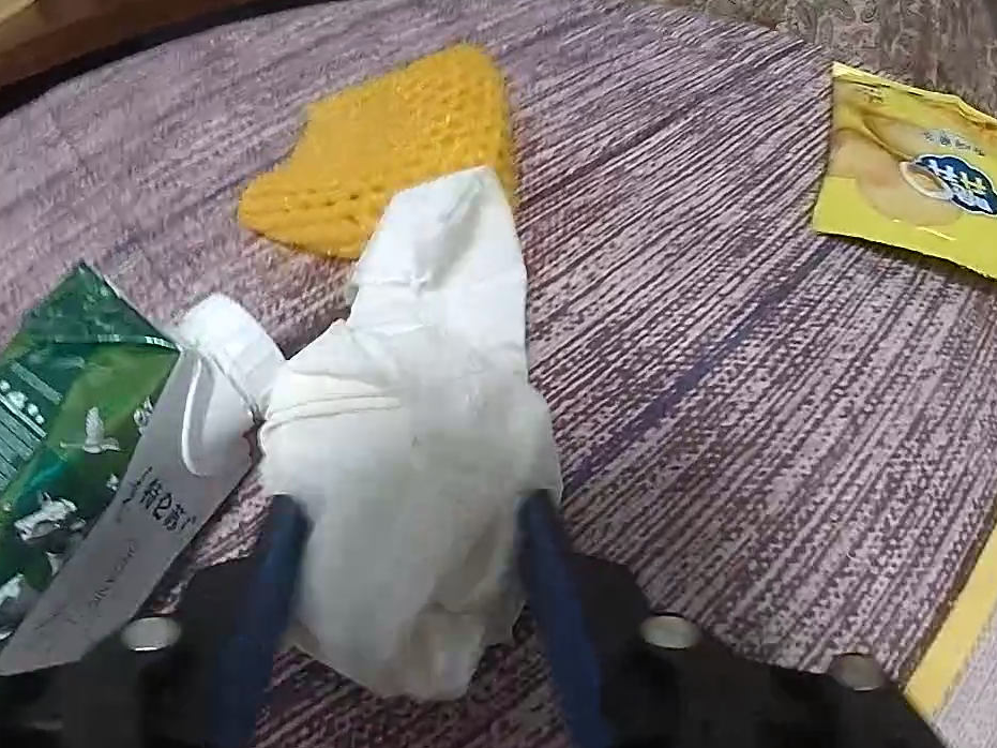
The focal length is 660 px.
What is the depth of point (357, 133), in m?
0.21
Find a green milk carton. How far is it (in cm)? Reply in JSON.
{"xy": [9, 485], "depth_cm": 10.3}
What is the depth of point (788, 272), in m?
0.17
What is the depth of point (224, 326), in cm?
13.4
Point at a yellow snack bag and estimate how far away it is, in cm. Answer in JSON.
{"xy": [924, 171], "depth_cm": 17.1}
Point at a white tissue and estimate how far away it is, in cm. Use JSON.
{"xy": [407, 428], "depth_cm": 11.3}
